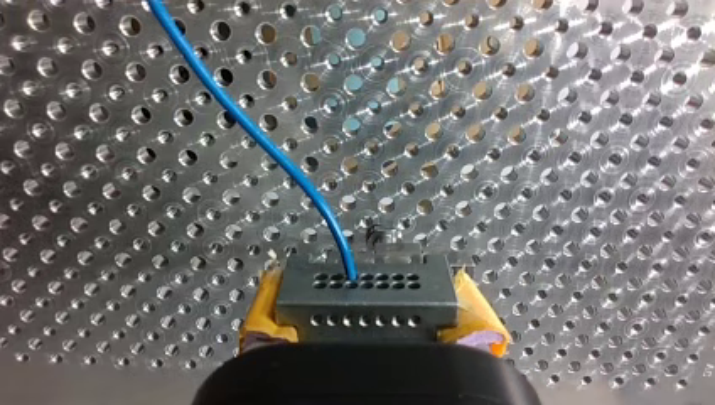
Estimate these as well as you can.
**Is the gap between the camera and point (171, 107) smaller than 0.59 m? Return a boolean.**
True

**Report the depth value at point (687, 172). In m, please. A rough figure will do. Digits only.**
0.26

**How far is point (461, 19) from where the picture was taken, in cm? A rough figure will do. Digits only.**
23

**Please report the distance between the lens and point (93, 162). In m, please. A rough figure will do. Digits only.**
0.25

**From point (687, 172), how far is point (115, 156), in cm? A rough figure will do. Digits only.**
29

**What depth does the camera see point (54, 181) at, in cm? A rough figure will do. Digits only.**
26

